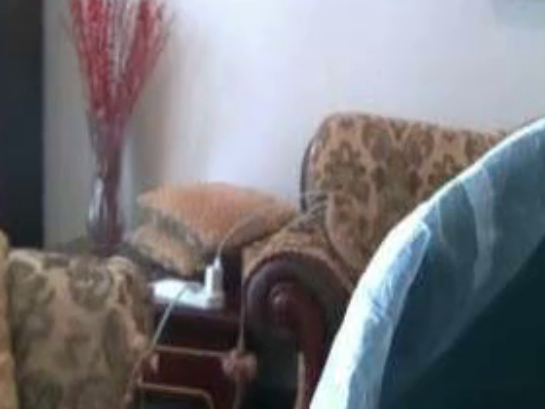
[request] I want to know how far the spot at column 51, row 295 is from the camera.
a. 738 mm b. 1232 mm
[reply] b
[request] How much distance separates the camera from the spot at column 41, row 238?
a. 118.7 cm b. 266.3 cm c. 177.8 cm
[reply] b
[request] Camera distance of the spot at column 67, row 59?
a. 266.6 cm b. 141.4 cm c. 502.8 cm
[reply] a
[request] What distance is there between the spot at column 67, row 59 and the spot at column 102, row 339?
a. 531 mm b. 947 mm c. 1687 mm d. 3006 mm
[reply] c
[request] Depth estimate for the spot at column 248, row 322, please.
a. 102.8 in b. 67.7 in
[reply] b
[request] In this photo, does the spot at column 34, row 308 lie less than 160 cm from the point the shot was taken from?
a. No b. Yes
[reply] b
